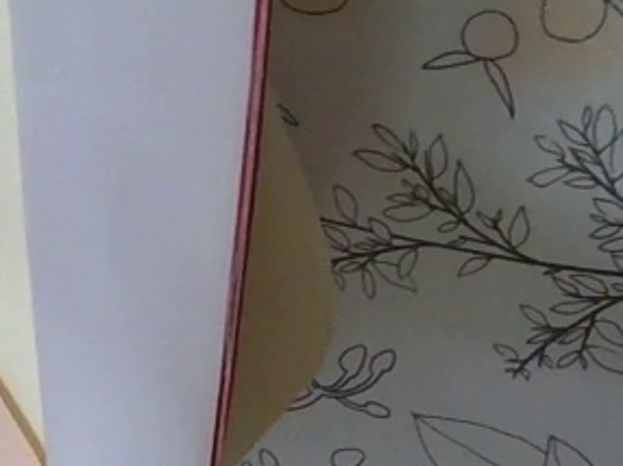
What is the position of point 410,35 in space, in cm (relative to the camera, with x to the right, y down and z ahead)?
(1.2, -2.4, 10.4)

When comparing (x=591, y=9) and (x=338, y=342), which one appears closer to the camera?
(x=591, y=9)

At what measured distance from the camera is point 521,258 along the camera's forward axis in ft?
0.353

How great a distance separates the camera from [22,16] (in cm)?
11.9

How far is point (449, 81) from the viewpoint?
0.104m

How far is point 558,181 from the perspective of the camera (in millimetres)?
103

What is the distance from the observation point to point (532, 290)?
4.27 inches

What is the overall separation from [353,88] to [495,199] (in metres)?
0.022

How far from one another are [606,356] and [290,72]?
0.052 m

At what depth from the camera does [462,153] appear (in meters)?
0.106

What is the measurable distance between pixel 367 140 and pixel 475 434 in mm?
42

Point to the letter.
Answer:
(140, 64)

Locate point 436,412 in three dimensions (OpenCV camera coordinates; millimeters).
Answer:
(17, 24, 119)

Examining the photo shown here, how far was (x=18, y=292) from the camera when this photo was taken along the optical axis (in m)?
0.141

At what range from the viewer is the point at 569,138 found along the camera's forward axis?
0.332 ft

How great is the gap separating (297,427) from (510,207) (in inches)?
1.83
